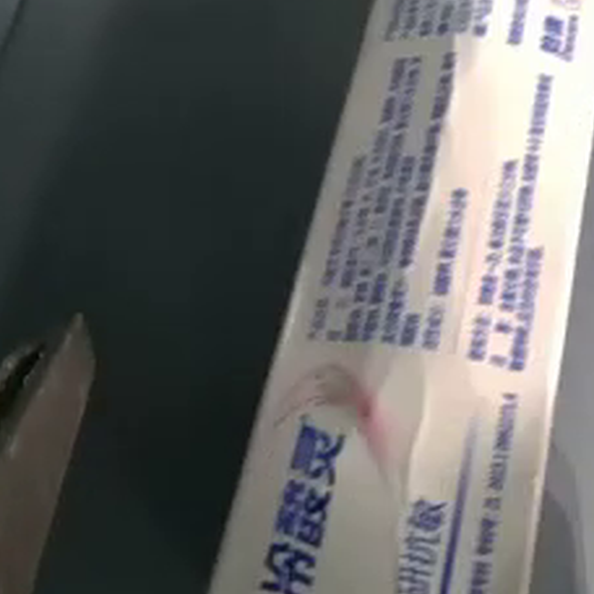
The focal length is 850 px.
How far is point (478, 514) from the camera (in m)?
0.114
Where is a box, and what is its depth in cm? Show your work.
Pixel: (436, 308)
Opposite edges: (299, 270), (564, 345)
Size in the image = sqrt((564 - 299)**2 + (345 - 270)**2) = 275 px
Physical size ~ 4.1 cm
Depth = focal length * physical size / size in the image = 850 * 4.1 / 275 = 12.7 cm
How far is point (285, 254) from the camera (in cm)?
19.9
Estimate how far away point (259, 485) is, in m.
0.119
